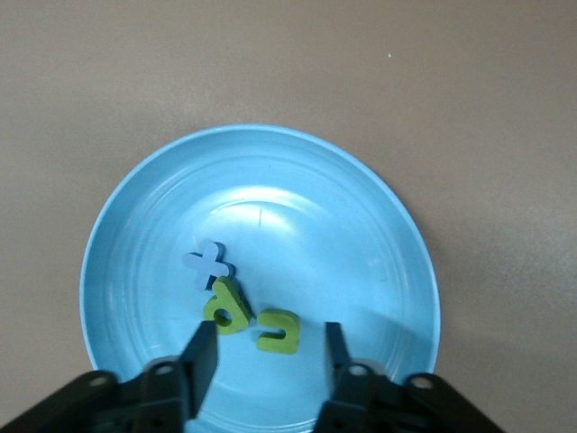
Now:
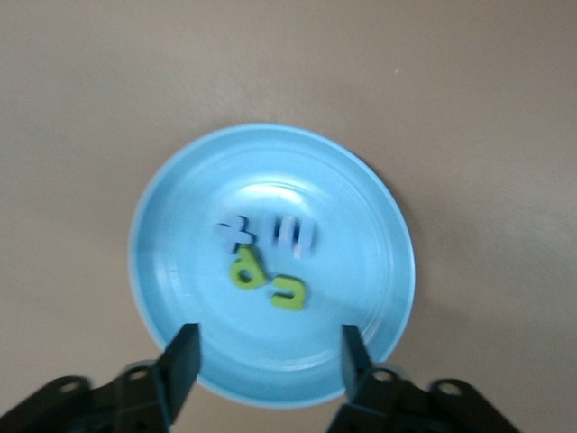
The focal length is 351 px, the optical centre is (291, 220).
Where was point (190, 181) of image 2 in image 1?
[152, 203]
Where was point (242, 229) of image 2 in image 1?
[218, 259]
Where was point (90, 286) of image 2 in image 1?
[38, 343]
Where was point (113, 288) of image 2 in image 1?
[65, 343]
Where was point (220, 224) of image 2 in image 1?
[191, 253]
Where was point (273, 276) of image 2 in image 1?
[258, 313]
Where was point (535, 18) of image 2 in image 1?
out of view
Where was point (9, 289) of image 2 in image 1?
out of view
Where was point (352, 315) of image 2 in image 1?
[363, 358]
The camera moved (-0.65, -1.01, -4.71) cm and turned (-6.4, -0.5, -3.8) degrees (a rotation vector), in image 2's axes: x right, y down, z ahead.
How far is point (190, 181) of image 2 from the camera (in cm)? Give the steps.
In image 1: (152, 203)
Lens distortion: small
Without the rotation = (152, 203) rotated by (6.4, 0.5, 3.8) degrees = (156, 154)
Shift in x = 156 − 190 = -34 px
Pixels from centre = 156 − 291 = -135 px
Depth = (focal length × move right − pixels from centre × move ahead) / shift = (351 × (-0.65) − (-135) × (-4.71)) / (-34) = (-228.15 − 635.85) / (-34) = -864 / (-34) = 25.4 cm
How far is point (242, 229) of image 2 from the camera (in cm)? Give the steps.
In image 1: (218, 259)
Lens distortion: small
Without the rotation = (218, 259) rotated by (6.4, 0.5, 3.8) degrees = (220, 215)
Shift in x = 220 − 242 = -22 px
Pixels from centre = 220 − 291 = -71 px
Depth = (focal length × move right − pixels from centre × move ahead) / shift = (351 × (-0.65) − (-71) × (-4.71)) / (-22) = (-228.15 − 334.41) / (-22) = -562.56 / (-22) = 25.6 cm
